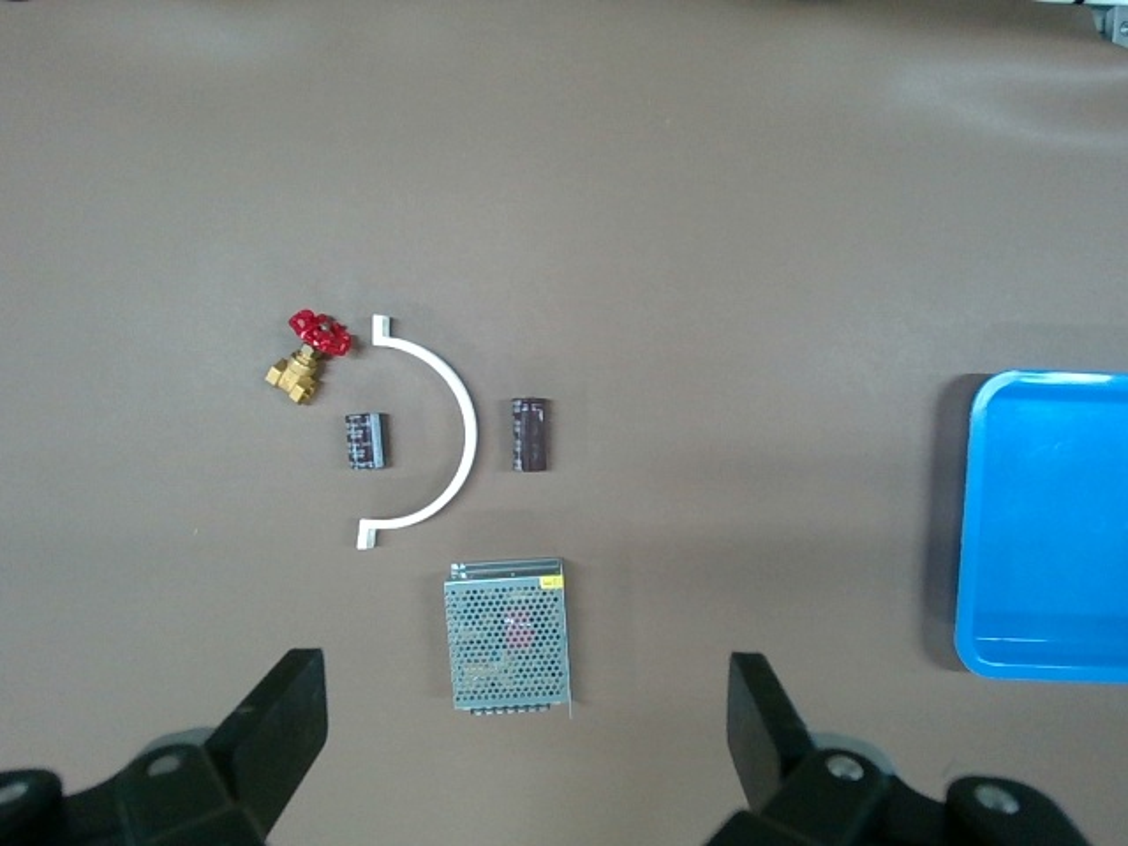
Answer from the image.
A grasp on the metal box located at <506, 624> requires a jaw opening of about 10.0 cm.
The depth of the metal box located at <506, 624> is 56.9 cm.
